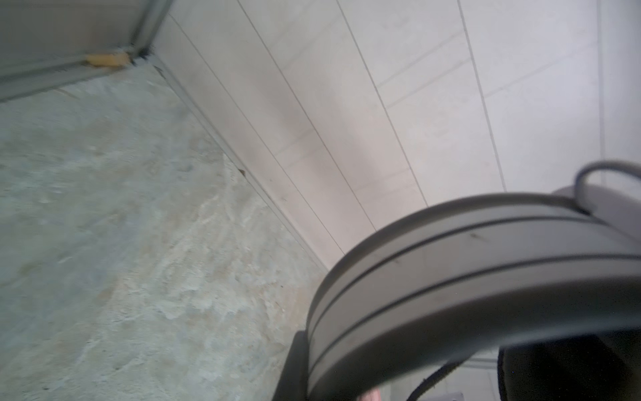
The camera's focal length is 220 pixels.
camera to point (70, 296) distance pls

Roughly 0.265 meters

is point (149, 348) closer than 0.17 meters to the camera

No

